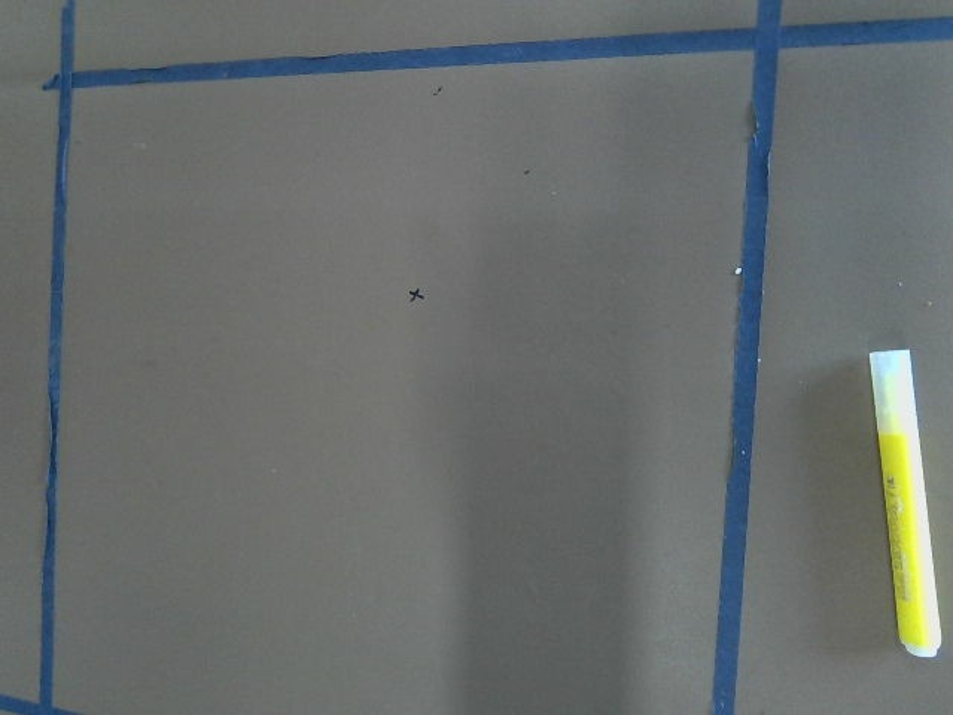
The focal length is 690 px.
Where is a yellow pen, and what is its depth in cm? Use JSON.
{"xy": [891, 373], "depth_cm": 30.1}
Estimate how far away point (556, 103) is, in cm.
34.3
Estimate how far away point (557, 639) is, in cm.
34.7
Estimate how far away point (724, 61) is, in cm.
32.3
